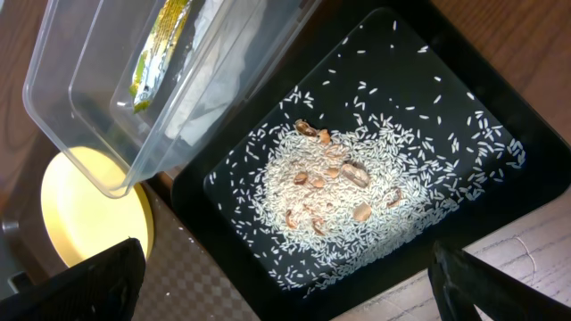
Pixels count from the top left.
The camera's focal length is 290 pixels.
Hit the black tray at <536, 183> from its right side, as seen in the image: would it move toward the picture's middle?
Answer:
yes
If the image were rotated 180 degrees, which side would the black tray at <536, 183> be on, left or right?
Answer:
left
